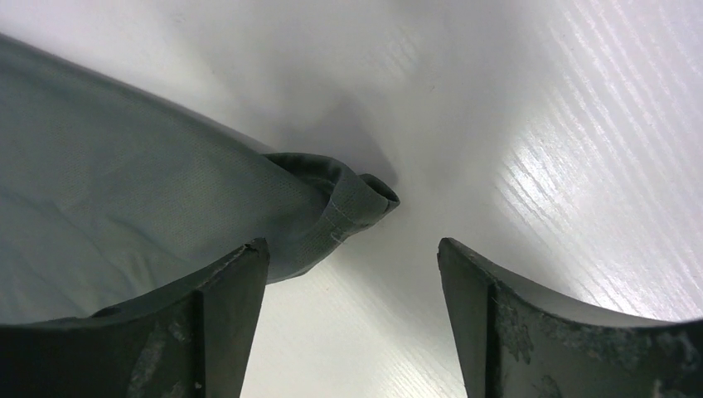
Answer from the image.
Query: Is the separation between pixel column 245, row 192 and the camera under 0.09 m?
Result: nope
Query: How far from the camera would you say pixel column 609, row 182 is? Give it in metres. Just the number.
Result: 0.146
Query: What distance separates pixel column 98, row 154 from the camera? Give it in metres. Just the number.
Result: 0.195
Query: From where this photo was taken, how far away is pixel column 530, row 291? Give it in metres. Just the number.
Result: 0.088
